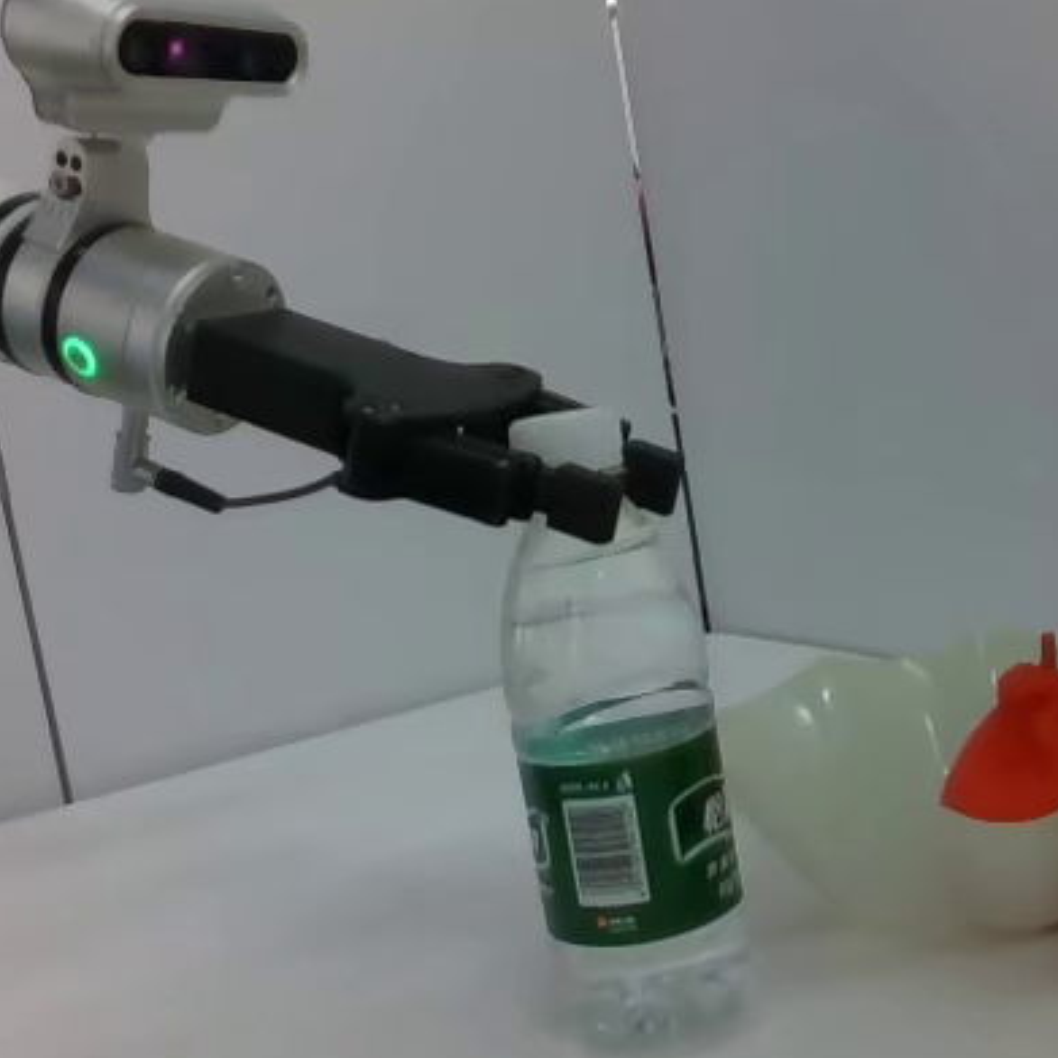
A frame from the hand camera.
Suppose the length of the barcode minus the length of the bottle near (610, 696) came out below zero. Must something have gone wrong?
no
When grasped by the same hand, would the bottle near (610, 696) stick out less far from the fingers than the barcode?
no
